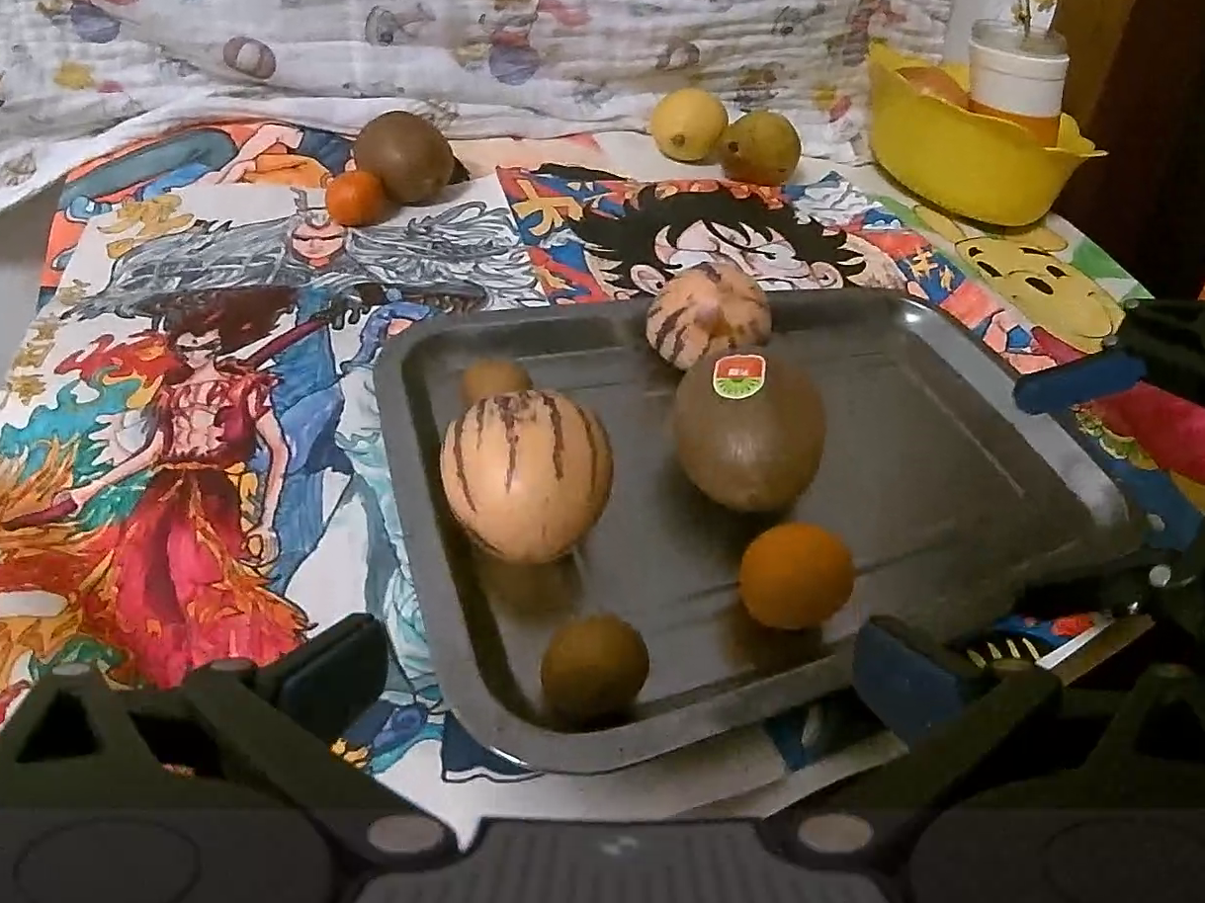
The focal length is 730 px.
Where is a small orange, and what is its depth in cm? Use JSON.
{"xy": [798, 571], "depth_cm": 21.1}
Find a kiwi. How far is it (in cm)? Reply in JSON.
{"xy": [396, 147], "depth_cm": 37.8}
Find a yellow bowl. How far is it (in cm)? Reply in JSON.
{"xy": [985, 170], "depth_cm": 48.4}
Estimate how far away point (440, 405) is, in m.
0.282
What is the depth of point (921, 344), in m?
0.379
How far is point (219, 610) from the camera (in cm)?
19.9
